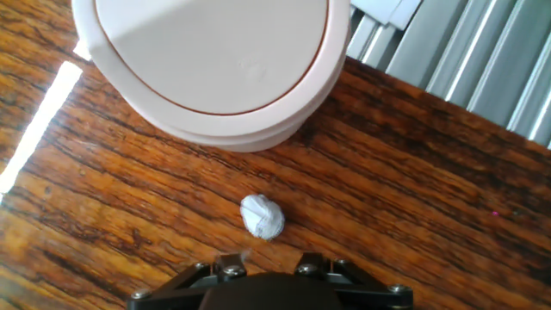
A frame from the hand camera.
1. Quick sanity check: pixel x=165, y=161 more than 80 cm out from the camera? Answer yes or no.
No.
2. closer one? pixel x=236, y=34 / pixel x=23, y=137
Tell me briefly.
Pixel x=236, y=34 is nearer.
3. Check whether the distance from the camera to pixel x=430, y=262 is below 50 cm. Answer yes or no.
Yes.
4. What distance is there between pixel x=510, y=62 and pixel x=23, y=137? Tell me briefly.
approx 42.5 cm
